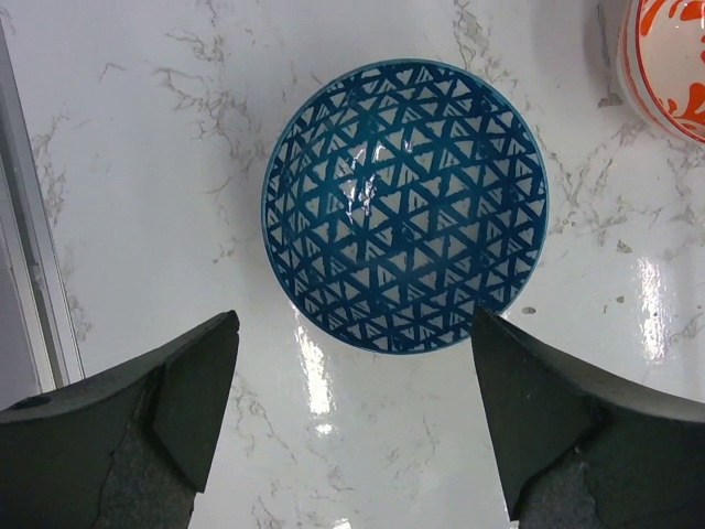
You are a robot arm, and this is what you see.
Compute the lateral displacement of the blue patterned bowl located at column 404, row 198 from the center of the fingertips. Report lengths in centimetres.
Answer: Right 2.5 cm
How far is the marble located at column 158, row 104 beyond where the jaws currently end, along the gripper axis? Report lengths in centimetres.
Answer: 14.8 cm
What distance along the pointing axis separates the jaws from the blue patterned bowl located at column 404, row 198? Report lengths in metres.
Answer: 0.085 m
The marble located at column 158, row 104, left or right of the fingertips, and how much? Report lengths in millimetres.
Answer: Left 113 mm
